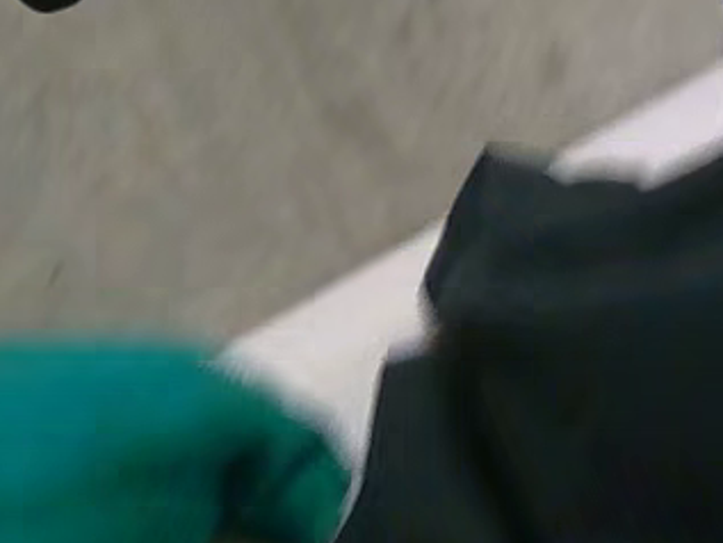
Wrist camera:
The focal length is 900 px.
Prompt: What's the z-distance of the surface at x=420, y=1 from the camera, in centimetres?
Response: Looks like 66.9 cm.

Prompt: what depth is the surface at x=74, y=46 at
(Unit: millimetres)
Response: Roughly 581 mm from the viewpoint.

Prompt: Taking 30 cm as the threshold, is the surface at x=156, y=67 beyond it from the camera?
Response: yes

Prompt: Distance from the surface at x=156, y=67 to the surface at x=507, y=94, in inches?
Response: Around 11.0 in, point to point.

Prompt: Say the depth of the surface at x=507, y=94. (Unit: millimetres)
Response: Roughly 712 mm.

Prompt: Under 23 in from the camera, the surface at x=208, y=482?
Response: yes

